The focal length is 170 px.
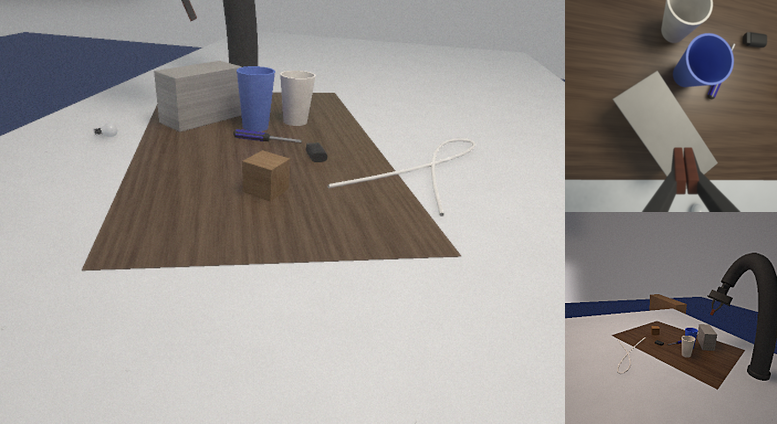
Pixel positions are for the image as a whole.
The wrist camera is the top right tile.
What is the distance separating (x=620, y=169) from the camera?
0.965 feet

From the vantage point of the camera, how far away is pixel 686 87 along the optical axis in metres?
0.326

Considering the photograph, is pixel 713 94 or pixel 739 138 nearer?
pixel 713 94

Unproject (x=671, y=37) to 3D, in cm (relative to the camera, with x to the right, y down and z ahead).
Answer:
(0.0, -12.0, 29.7)

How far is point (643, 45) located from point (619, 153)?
0.199m

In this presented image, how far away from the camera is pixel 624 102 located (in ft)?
0.672

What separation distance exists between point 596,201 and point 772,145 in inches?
14.36

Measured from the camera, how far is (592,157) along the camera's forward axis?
0.283 meters

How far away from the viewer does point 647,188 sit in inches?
12.05

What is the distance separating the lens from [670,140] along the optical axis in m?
0.218

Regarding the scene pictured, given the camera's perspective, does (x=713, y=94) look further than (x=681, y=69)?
Yes

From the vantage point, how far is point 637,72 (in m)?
0.304

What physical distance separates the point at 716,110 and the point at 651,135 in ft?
0.571

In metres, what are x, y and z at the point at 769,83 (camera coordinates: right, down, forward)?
(0.213, -0.050, 0.373)

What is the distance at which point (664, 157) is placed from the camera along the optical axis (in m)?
0.216

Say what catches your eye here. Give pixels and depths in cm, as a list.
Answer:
- plug [755,39]: 34.6 cm
- cup [704,62]: 28.9 cm
- box [662,122]: 21.6 cm

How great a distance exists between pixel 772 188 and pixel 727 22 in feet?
1.198
